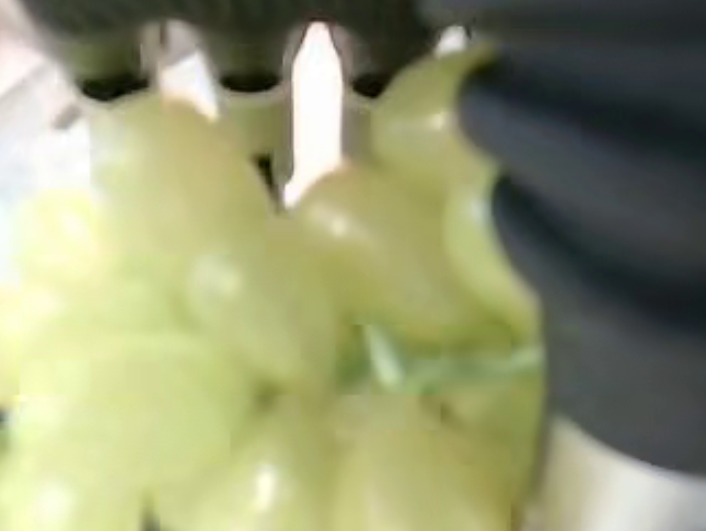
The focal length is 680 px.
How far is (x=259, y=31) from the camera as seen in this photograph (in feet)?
0.30

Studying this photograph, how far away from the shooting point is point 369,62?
10.9cm

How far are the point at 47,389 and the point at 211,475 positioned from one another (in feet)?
0.09

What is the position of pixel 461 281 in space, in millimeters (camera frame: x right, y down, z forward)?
(15, 3, 94)

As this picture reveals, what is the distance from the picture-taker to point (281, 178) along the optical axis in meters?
0.14

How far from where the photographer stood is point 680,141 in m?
0.05

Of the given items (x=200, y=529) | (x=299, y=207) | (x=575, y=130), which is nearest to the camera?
(x=575, y=130)

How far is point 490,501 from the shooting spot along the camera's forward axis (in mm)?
88

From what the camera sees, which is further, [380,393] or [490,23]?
[380,393]

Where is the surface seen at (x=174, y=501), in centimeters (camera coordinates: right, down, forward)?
(-2.5, 3.2, 9.0)

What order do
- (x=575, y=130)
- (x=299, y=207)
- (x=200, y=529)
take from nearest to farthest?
(x=575, y=130) < (x=200, y=529) < (x=299, y=207)

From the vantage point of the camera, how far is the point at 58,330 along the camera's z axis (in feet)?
0.33

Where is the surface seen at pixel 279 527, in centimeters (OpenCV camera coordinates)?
(-1.0, 3.5, 8.6)

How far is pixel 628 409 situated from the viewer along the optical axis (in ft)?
0.21

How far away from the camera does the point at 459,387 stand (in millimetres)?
97

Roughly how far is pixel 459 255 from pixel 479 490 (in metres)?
0.03

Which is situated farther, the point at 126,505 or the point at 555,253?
the point at 126,505

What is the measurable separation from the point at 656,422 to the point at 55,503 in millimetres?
75

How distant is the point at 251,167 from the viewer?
0.349 ft

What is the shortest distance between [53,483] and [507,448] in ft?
0.21

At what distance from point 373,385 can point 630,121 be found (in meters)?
0.06

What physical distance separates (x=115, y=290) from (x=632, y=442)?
72mm

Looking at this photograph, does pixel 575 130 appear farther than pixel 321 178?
No
